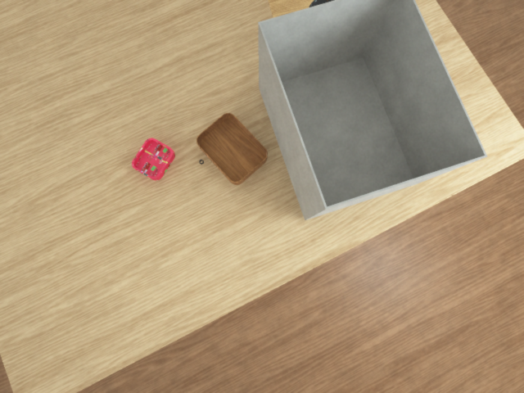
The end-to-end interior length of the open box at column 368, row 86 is 33.4 centimetres.
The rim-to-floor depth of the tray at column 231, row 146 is 2.7 centimetres.
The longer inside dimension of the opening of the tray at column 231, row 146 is 14.1 centimetres.
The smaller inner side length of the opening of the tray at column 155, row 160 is 6.3 centimetres.
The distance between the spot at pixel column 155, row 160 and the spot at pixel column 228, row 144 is 17.4 centimetres.
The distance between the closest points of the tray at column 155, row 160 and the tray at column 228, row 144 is 5.9 centimetres.
